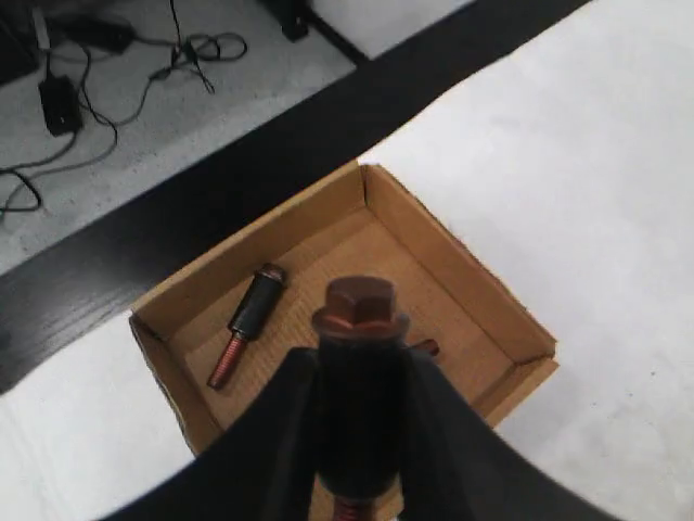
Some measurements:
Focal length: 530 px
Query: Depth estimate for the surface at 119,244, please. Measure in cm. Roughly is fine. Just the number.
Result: 34
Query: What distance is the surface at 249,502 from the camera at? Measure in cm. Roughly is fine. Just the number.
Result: 6
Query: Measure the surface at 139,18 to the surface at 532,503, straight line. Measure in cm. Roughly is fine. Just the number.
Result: 176
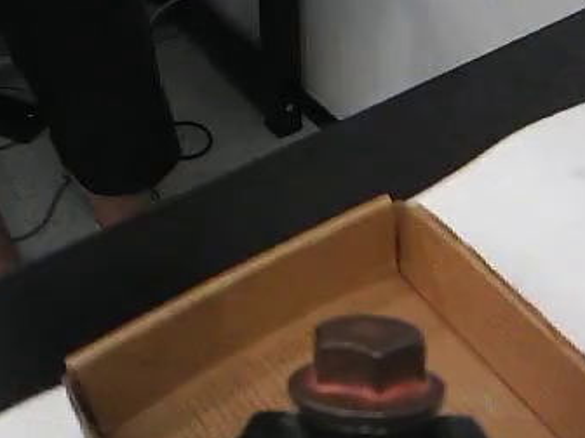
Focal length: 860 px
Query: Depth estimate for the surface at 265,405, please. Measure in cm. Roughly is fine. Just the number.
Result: 35
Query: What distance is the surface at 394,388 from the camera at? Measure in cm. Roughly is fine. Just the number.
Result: 11
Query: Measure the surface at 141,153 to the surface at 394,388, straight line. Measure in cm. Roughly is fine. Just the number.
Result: 86
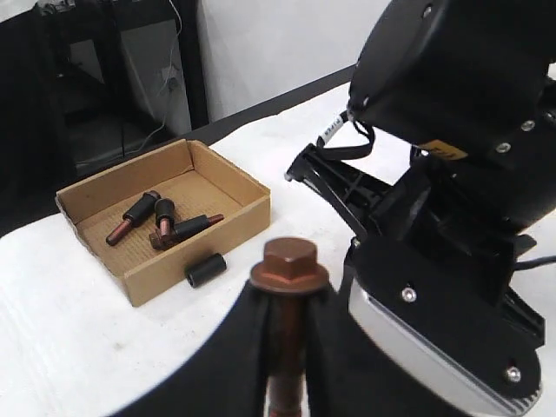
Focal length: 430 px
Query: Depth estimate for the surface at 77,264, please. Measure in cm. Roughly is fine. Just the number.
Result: 41
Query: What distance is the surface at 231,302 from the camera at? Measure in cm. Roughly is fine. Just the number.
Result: 36
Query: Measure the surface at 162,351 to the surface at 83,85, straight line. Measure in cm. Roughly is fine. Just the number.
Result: 224
